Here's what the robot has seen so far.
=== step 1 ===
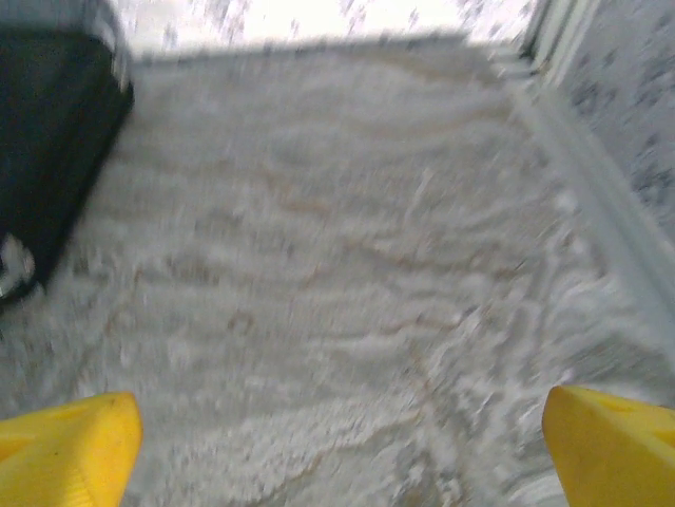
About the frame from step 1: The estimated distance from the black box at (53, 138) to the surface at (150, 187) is 7 cm.
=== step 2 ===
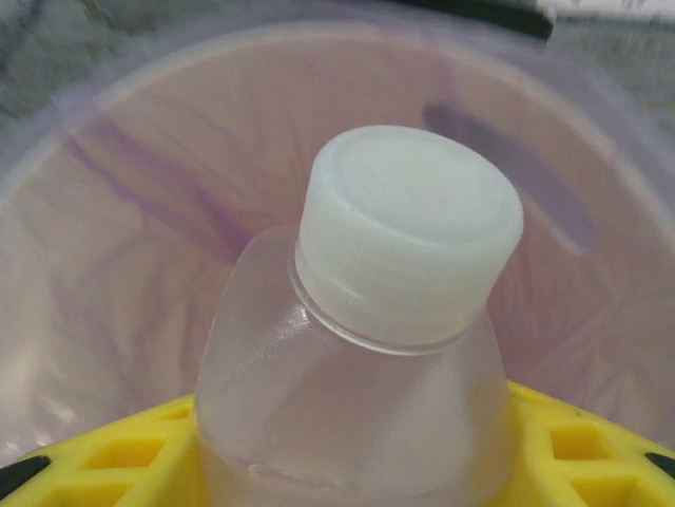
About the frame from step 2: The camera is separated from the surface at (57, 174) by 17 cm.
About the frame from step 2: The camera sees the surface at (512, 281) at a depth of 21 cm.
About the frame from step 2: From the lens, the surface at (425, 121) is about 18 cm away.
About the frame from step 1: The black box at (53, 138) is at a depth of 24 cm.
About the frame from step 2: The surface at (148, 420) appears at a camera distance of 8 cm.
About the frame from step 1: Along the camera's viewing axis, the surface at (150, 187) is 29 cm out.
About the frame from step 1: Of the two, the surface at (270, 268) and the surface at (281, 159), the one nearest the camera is the surface at (270, 268).
